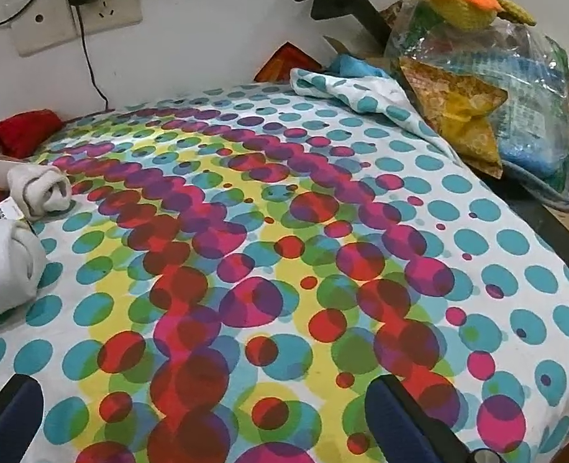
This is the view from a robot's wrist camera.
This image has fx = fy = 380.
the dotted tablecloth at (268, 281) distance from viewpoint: 0.201 m.
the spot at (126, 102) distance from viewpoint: 0.466 m.
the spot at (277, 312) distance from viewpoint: 0.183 m.
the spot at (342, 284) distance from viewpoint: 0.198 m.
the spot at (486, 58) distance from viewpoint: 0.392 m.
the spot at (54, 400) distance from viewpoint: 0.140 m.
